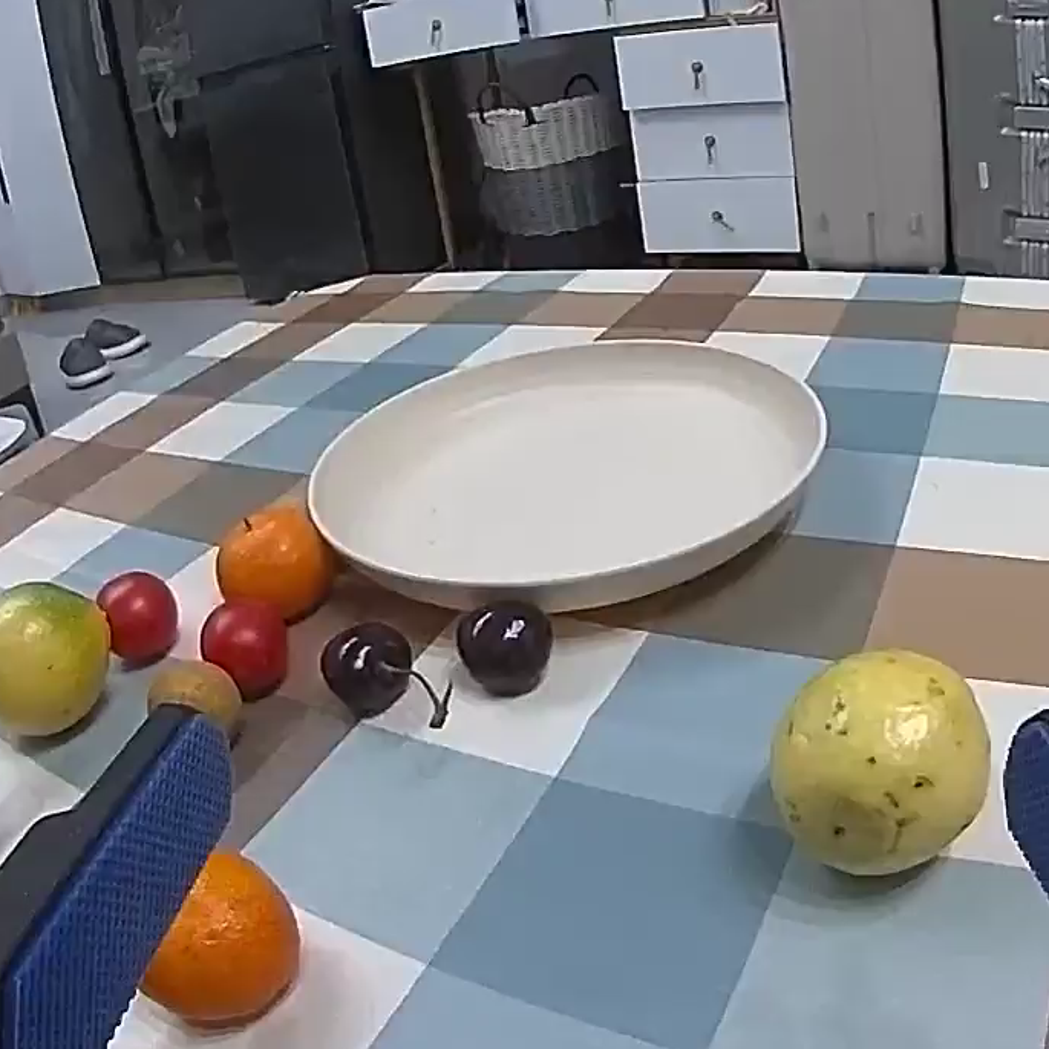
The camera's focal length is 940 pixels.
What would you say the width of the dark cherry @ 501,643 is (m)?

I'd put it at 0.032 m.

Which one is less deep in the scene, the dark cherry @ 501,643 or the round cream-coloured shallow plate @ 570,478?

The nearer one is the dark cherry.

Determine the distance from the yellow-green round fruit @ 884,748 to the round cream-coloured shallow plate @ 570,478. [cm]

~26.2 cm

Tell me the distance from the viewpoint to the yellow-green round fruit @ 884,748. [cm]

20.1 cm, roughly.

